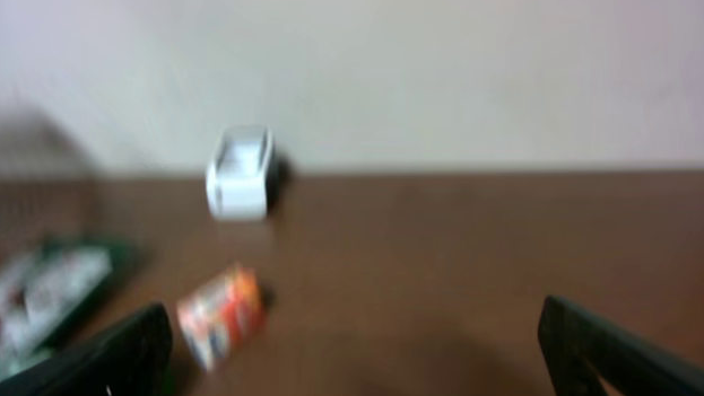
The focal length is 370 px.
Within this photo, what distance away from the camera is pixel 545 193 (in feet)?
1.77

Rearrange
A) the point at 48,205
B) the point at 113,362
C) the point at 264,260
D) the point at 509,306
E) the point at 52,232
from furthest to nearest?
the point at 48,205 > the point at 52,232 > the point at 264,260 > the point at 509,306 > the point at 113,362

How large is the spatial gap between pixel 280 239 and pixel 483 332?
269 mm

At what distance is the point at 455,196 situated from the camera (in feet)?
1.79

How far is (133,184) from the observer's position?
0.66m

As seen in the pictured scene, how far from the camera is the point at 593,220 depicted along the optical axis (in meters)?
0.47

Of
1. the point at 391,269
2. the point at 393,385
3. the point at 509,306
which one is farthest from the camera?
the point at 391,269

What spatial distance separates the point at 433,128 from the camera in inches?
23.73

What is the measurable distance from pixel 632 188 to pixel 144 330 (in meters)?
0.64

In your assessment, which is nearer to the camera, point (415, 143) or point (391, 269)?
point (391, 269)

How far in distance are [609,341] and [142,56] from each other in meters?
0.71

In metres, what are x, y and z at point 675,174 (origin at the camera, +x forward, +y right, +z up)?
(0.561, 0.495, 0.036)

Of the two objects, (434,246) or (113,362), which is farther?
(434,246)

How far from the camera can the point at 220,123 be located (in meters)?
0.64

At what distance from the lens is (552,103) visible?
56.2 cm

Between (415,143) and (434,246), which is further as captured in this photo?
(415,143)

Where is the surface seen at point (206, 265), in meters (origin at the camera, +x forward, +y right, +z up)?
(0.447, -0.179, -0.083)

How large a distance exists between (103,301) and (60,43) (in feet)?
1.56

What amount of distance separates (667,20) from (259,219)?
2.039ft

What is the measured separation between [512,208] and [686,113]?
31.2cm

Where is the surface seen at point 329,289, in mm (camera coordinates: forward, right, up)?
(397, -24, -99)

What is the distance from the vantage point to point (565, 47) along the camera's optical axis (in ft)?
1.72

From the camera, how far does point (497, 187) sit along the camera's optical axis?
0.56 m
